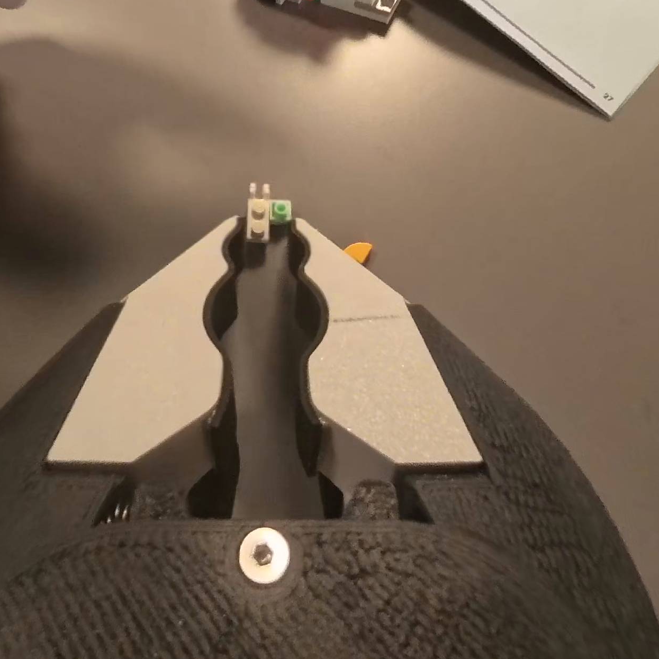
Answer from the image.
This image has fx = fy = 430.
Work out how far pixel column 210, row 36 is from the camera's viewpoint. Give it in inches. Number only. 6.5
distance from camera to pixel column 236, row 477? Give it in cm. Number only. 14.1
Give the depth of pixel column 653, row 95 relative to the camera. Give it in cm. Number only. 17.1
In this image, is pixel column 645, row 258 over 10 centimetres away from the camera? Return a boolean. True
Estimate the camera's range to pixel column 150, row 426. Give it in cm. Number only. 6.9
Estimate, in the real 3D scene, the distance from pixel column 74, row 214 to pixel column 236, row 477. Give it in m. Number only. 0.114
